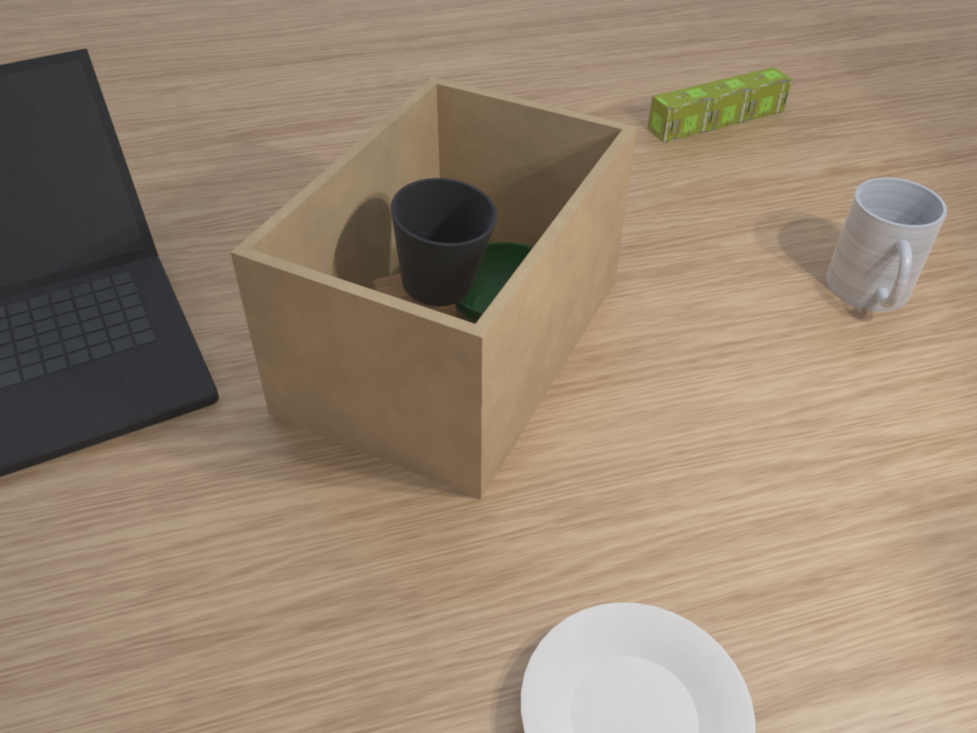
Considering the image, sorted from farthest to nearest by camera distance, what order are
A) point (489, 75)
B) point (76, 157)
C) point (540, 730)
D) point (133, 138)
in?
point (489, 75) → point (133, 138) → point (76, 157) → point (540, 730)

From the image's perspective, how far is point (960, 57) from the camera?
1.252 metres

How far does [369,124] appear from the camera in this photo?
1.104 meters

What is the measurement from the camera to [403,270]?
29.52 inches

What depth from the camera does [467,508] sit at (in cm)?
68.8

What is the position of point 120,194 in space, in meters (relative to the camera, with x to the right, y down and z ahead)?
(-0.357, -0.167, 0.869)

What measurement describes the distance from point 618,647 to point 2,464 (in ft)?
1.605

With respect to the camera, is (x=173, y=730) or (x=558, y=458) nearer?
(x=173, y=730)

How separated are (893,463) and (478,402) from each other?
35.5 centimetres

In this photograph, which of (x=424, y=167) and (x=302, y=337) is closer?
(x=302, y=337)

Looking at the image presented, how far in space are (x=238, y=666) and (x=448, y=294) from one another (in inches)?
13.04

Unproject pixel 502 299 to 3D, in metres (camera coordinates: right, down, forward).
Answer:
(0.010, -0.045, 0.604)

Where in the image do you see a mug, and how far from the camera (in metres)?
(885,243), 0.809 metres

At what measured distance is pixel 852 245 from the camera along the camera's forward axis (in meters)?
0.837

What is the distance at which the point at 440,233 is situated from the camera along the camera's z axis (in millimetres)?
784

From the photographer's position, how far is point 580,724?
56.5cm

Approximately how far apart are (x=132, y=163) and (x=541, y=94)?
1.676 ft

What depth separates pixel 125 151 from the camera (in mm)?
1054
